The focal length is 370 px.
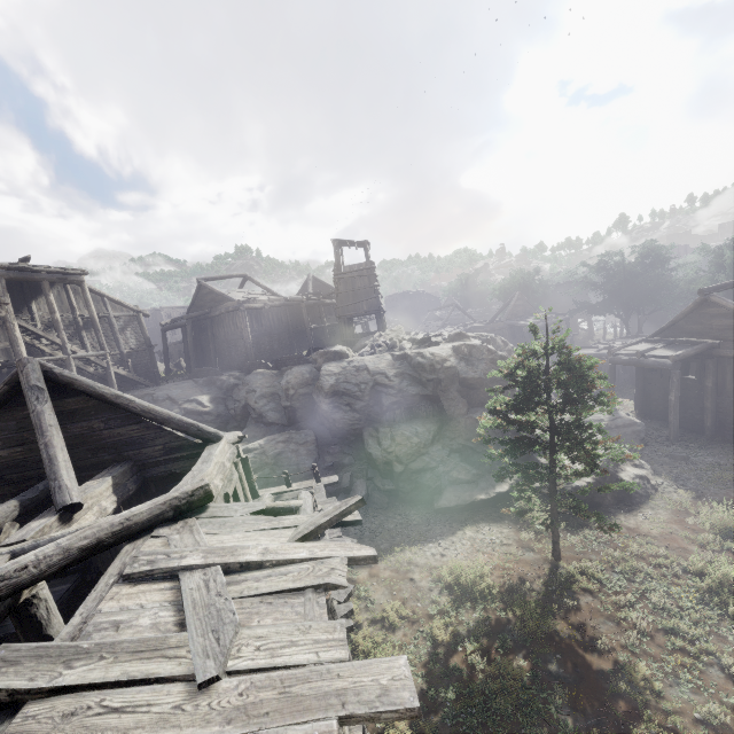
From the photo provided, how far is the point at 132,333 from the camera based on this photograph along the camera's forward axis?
29.6 metres

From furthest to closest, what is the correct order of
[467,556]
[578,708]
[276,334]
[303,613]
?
[276,334]
[467,556]
[578,708]
[303,613]

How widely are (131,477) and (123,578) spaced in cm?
637

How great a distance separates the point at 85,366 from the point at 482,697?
29442 millimetres

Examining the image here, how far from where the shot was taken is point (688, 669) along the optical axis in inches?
332

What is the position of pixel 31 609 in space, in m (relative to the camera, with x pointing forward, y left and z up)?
(6.24, 5.71, -4.13)

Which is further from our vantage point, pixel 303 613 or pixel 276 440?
pixel 276 440

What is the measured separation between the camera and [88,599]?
4480 mm

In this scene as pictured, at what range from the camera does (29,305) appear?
2334cm

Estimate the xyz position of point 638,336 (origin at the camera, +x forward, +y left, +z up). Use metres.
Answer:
(36.41, -26.91, 3.01)

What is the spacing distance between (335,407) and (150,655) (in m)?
16.8

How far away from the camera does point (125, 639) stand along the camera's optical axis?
12.1 feet

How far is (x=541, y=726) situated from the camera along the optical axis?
7652mm

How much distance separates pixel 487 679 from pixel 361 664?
7.34 meters

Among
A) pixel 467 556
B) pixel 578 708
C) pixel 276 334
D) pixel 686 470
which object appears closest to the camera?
pixel 578 708

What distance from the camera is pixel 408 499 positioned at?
16.8 meters

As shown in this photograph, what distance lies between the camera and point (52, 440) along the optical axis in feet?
26.7

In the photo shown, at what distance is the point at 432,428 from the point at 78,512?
14133mm

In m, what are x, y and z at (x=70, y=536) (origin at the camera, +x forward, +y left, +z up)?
(5.30, 4.28, -2.44)

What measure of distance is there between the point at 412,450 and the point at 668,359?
15166 mm

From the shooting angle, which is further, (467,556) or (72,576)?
(467,556)

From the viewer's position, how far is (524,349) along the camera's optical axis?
466 inches
